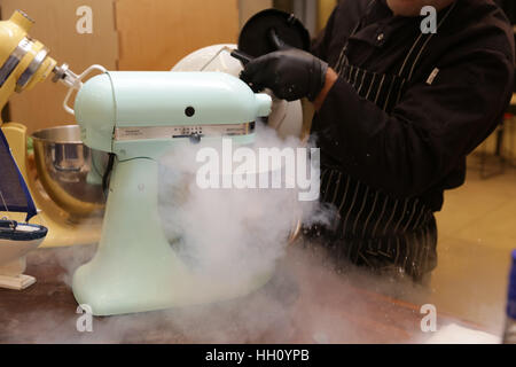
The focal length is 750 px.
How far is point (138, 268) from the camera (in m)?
1.11
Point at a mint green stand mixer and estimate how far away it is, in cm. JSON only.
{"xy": [134, 181], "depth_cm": 110.7}
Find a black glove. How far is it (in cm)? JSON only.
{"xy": [287, 73], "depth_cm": 122.1}
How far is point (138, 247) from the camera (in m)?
1.11
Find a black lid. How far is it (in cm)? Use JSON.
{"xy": [272, 33], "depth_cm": 130.6}
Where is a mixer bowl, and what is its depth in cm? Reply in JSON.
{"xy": [70, 170], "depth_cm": 135.3}
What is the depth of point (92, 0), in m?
1.71
